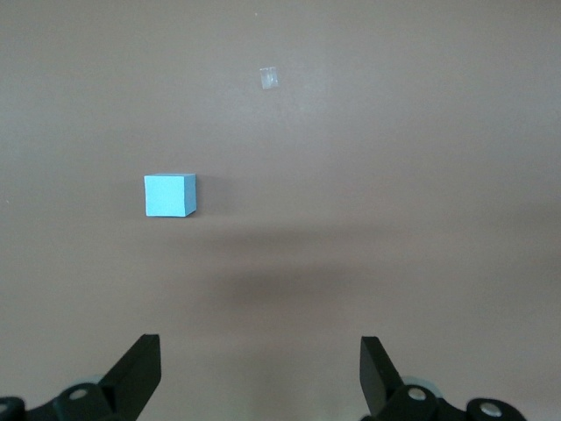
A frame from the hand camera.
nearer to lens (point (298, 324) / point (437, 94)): point (437, 94)
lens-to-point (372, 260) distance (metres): 0.58
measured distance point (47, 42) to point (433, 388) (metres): 0.87
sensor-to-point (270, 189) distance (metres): 0.55
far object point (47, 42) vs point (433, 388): point (433, 388)
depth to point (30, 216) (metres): 0.56
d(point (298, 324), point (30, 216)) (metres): 0.49
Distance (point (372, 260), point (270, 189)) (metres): 0.21
